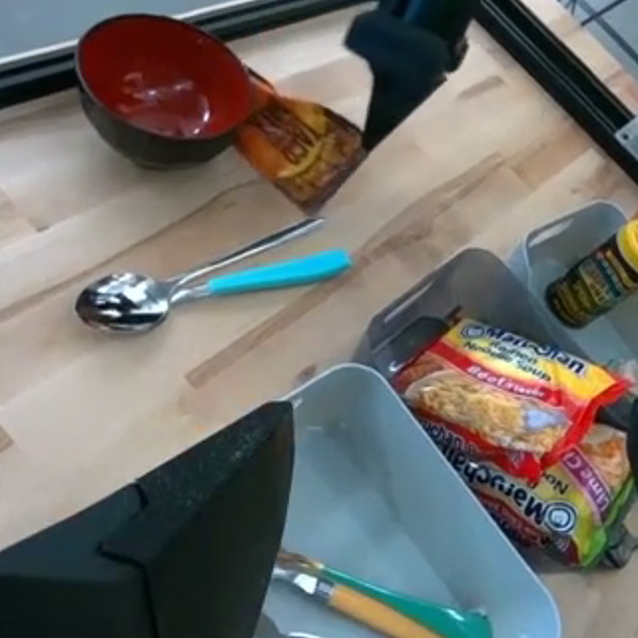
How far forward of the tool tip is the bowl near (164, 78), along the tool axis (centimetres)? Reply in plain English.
40.1cm ahead.
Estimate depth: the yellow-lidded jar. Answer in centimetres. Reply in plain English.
49.6cm.
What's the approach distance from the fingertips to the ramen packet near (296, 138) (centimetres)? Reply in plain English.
Approximately 41.0cm.
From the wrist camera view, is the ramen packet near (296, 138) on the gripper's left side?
Yes
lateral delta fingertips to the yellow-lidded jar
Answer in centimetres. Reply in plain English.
It's 16.2cm right.
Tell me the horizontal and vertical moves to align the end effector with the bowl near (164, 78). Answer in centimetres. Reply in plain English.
Translate 18.8cm left and 5.6cm up.
